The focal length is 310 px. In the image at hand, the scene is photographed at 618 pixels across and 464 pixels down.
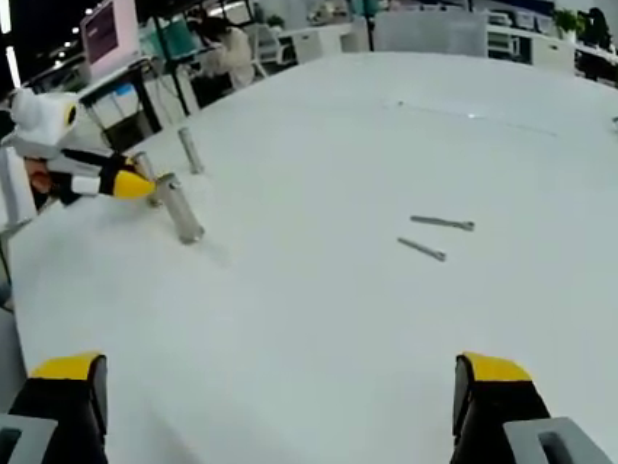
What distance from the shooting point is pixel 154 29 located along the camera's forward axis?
1.437m

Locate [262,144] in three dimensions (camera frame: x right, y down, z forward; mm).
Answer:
(-63, -121, 413)

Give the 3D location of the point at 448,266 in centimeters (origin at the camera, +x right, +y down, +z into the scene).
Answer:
(9.6, 2.4, 19.5)

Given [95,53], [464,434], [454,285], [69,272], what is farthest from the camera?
[95,53]

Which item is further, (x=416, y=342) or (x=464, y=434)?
(x=416, y=342)

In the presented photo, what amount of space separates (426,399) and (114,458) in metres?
0.177

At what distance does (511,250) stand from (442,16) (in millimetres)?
974

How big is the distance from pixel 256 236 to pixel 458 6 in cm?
503.1

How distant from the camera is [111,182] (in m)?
0.280

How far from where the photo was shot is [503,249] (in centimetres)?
19.5

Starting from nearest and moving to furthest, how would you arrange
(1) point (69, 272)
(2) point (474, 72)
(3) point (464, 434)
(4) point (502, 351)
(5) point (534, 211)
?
(3) point (464, 434)
(4) point (502, 351)
(5) point (534, 211)
(1) point (69, 272)
(2) point (474, 72)

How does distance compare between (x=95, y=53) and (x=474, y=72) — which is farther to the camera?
(x=95, y=53)

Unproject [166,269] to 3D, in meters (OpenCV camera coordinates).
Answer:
(-0.120, 0.033, 0.242)

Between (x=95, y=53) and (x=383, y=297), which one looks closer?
(x=383, y=297)

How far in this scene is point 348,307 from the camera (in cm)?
18.7

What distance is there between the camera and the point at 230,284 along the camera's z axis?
21.8 centimetres

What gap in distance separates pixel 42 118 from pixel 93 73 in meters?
0.742

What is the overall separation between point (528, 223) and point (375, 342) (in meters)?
0.164

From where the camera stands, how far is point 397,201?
0.856 feet

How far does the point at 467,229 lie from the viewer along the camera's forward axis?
0.219 meters

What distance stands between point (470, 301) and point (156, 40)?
2106mm

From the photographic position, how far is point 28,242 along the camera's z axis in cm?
34.4

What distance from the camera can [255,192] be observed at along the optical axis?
1.034ft
